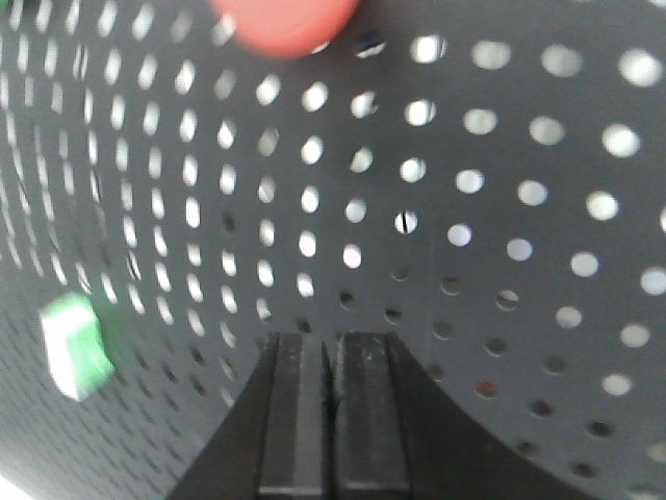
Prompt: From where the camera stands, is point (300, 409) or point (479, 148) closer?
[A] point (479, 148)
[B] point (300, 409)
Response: B

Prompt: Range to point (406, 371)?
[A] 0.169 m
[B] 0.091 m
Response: B

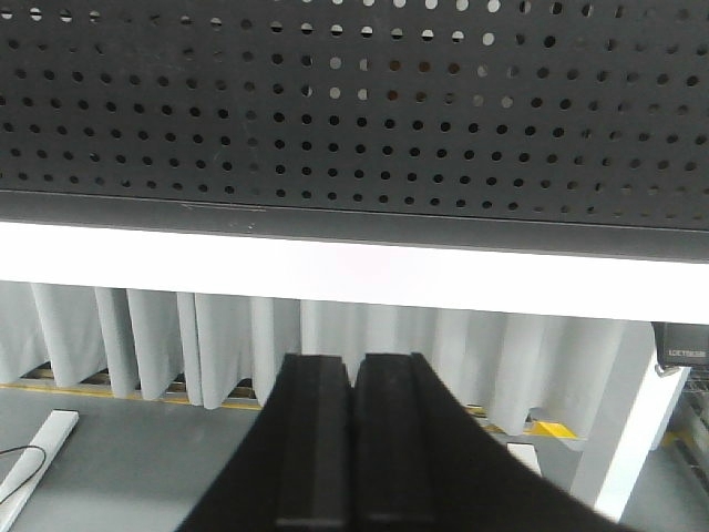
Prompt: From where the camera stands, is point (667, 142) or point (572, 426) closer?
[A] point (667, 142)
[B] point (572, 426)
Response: A

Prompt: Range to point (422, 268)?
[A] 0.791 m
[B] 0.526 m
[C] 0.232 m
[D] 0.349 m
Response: D

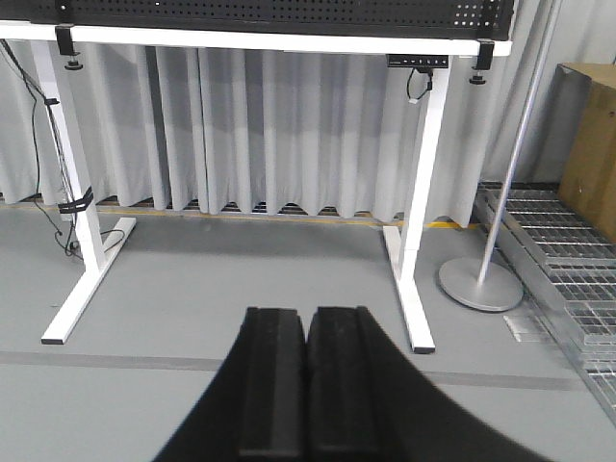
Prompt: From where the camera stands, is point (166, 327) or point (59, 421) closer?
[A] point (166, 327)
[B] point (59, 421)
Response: B

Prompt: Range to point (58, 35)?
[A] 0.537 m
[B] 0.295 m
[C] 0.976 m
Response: C

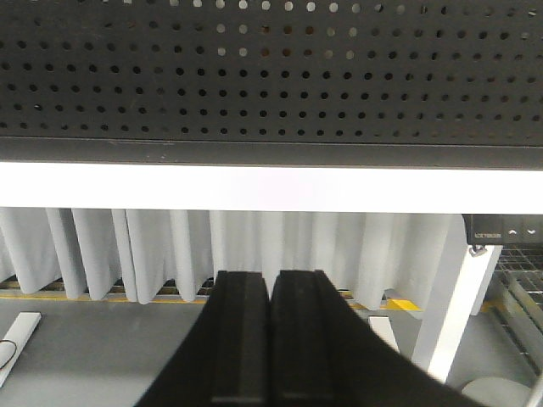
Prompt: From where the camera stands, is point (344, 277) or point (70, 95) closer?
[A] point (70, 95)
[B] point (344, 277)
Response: A

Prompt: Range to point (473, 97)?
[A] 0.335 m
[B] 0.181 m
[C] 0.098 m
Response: A

